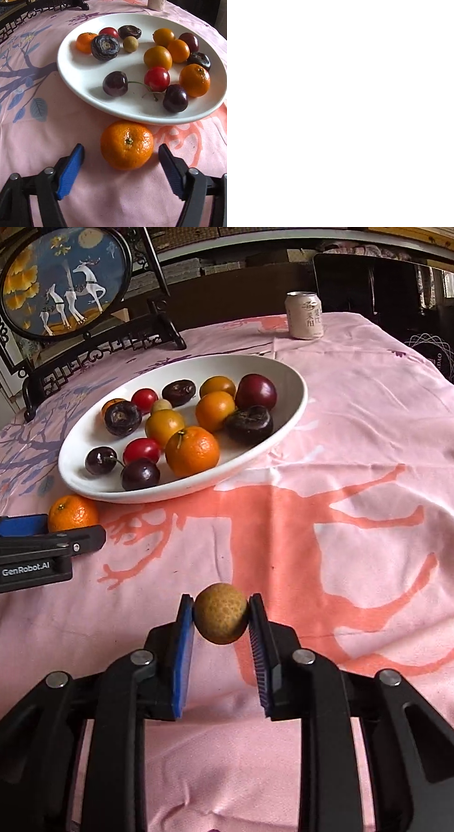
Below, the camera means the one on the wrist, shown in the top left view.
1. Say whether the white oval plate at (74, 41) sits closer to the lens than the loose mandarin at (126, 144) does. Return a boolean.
False
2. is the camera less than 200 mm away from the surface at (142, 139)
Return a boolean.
True
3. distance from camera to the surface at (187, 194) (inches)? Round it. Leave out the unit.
2
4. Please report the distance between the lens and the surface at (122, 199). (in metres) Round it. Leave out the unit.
0.10
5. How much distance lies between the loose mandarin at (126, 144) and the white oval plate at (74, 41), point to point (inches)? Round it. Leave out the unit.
7
